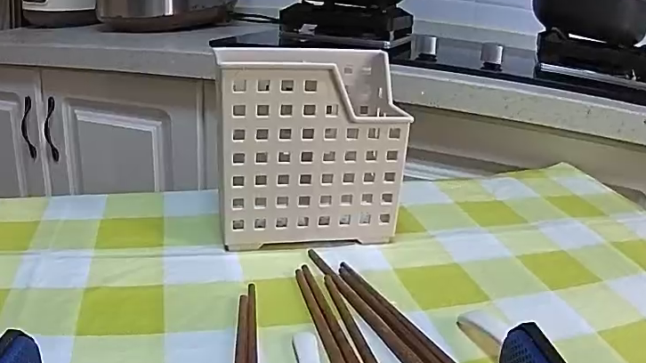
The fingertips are 4.9 in off the table.
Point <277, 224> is 0.8 in above the table.
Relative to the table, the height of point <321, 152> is 3.2 in.
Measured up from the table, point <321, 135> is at 3.7 in.
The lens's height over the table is 8.0 in.
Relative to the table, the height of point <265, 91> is 5.0 in.
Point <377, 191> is 1.9 in above the table.
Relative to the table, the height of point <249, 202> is 1.7 in.
